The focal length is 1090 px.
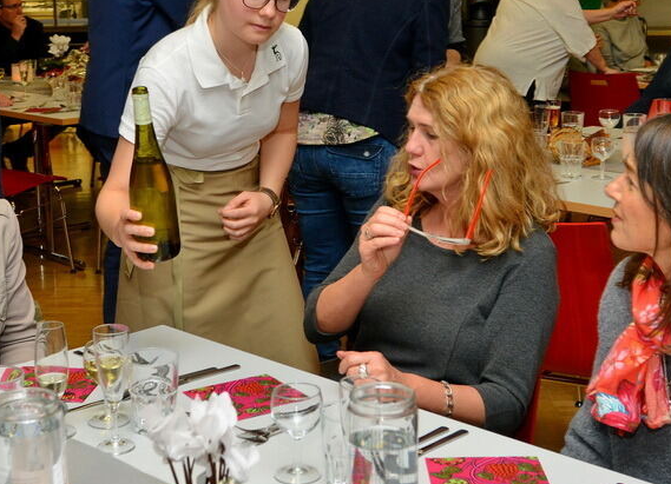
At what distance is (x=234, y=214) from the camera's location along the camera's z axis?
2841 mm

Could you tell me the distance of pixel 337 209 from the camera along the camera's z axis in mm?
4077

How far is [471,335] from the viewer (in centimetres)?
239

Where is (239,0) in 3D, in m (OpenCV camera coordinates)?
(-0.23, -0.57, 2.57)

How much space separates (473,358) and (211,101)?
93cm

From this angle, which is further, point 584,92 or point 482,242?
point 584,92

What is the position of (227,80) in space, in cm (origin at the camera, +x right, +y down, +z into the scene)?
(-27, -40, 272)

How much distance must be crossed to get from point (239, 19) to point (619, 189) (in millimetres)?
1063

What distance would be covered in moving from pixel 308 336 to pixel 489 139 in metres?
0.68

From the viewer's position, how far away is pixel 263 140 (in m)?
3.09

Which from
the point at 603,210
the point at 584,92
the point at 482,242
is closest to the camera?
the point at 482,242

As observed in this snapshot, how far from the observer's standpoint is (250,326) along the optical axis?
3.03 m

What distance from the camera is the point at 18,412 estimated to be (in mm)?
1338

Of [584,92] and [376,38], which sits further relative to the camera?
[584,92]

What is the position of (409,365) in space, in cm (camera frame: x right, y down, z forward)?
(17, 28, 248)

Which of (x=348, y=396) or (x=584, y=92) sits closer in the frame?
(x=348, y=396)

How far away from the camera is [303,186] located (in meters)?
4.02

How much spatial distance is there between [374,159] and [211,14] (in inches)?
51.2

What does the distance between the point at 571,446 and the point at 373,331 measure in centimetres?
59

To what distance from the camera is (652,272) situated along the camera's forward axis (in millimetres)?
2021

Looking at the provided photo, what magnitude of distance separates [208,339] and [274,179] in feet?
1.81

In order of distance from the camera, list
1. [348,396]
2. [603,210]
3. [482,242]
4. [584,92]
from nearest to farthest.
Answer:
1. [348,396]
2. [482,242]
3. [603,210]
4. [584,92]

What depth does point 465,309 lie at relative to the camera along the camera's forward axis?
2398 mm
